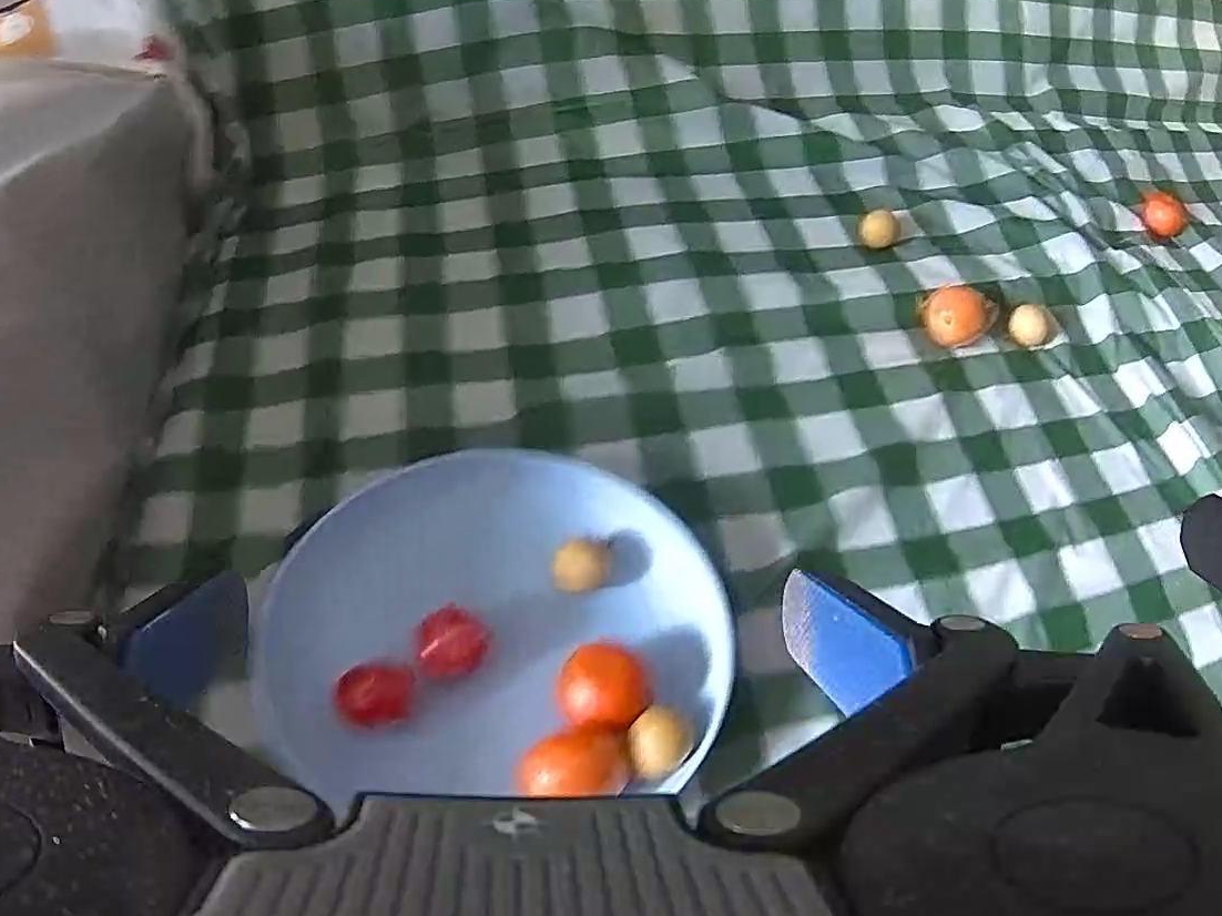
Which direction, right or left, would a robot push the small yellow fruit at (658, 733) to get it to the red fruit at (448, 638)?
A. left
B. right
A.

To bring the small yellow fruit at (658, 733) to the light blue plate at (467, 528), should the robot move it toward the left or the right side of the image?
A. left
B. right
A.

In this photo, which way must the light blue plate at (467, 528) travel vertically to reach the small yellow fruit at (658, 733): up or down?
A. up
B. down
B.

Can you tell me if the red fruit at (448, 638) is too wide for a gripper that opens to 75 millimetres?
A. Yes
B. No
B.

